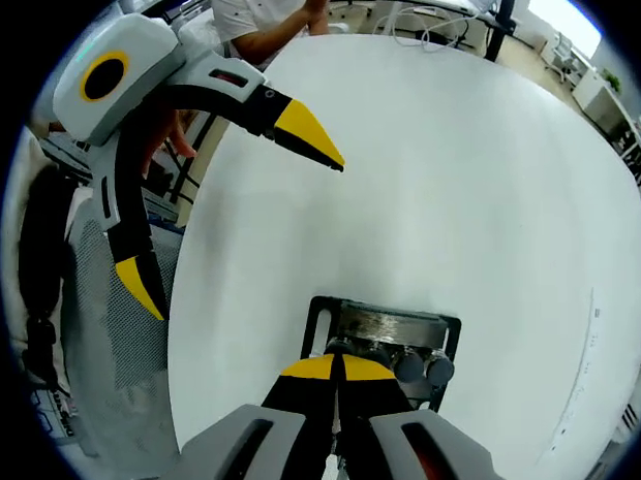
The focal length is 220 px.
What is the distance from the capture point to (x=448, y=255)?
17.6 centimetres

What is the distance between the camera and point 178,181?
113.1cm

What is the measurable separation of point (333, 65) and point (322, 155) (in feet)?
0.94

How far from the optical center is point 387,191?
0.20 m

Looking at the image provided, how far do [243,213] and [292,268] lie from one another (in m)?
0.09

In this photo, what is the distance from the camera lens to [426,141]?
0.21 meters

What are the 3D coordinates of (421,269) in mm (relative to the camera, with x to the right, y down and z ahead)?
(89, 26, 178)

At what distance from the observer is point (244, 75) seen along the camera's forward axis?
95mm

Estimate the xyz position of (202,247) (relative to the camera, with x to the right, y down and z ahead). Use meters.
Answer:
(-0.138, 0.007, 0.228)

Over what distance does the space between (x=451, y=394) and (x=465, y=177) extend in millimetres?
223

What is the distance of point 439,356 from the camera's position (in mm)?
109

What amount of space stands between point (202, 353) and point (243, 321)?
2.91 inches

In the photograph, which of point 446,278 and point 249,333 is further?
point 249,333

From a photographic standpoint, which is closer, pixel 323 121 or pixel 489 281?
pixel 489 281

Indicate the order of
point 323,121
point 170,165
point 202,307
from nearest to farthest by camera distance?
1. point 202,307
2. point 323,121
3. point 170,165

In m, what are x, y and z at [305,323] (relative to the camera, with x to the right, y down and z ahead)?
(-0.014, 0.075, 0.186)

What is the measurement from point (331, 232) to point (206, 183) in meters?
0.18

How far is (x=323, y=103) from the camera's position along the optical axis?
25.0 centimetres

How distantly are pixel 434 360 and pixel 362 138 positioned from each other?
0.731 ft

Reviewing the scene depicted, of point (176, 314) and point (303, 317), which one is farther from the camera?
point (176, 314)

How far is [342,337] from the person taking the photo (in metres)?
0.13

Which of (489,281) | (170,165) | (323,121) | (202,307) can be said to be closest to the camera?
(489,281)

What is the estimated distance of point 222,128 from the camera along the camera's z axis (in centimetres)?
132.2
